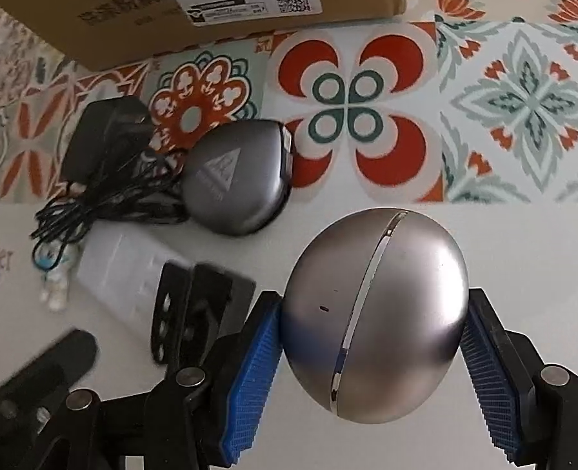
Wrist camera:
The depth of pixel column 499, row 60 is 6.4 inches.
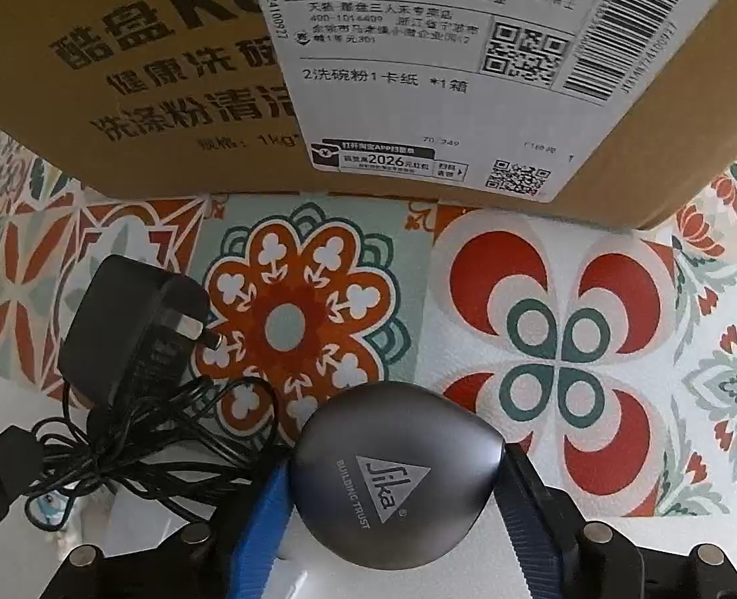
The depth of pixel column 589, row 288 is 4.9 inches.
